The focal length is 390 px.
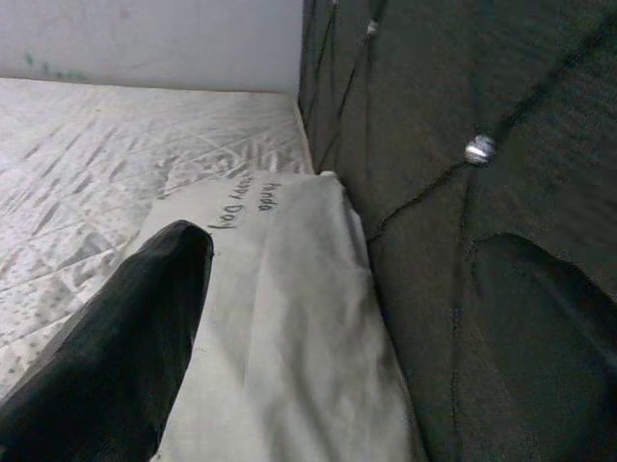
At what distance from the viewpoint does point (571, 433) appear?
67mm

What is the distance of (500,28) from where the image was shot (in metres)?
0.236

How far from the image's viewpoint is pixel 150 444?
7.0 centimetres

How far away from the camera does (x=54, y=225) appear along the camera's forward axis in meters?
0.679

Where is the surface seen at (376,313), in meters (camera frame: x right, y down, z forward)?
(0.068, 0.087, 0.393)

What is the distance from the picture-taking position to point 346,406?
0.288 meters

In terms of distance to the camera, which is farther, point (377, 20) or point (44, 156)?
point (44, 156)

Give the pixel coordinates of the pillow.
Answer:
(281,317)

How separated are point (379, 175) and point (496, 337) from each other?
14.77 inches

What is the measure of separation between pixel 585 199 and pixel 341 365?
0.697 feet

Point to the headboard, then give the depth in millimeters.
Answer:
(435,144), 312 millimeters

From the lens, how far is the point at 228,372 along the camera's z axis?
0.954 ft

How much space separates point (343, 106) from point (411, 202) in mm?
327

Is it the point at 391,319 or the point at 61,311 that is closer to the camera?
the point at 391,319

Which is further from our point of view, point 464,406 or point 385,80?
point 385,80

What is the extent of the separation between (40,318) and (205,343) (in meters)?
0.349

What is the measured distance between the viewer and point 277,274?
1.241ft

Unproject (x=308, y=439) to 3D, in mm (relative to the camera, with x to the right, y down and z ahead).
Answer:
(0, 141, 258)

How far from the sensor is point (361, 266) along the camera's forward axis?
441 mm
